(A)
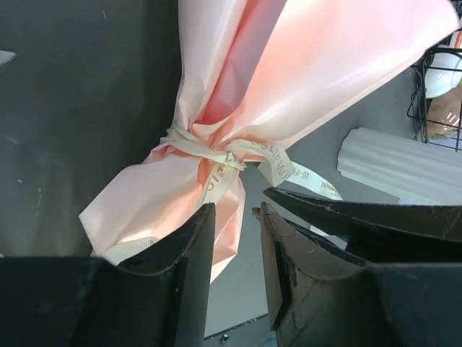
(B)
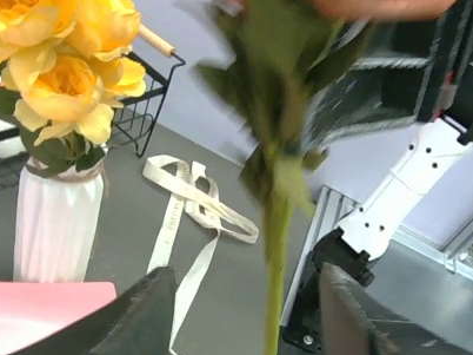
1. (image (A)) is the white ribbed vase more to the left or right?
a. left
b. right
b
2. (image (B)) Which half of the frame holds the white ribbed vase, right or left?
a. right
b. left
b
